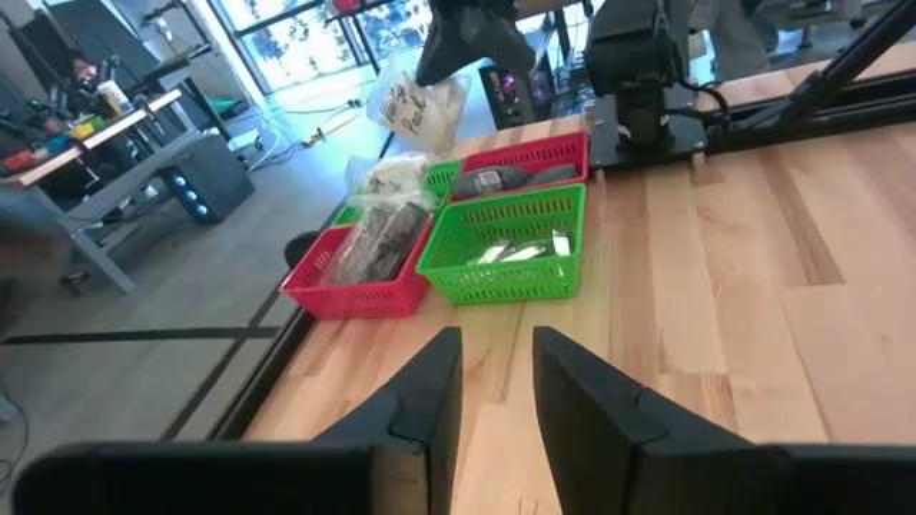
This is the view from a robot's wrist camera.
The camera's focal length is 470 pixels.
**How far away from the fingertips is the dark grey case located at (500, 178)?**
0.430 meters

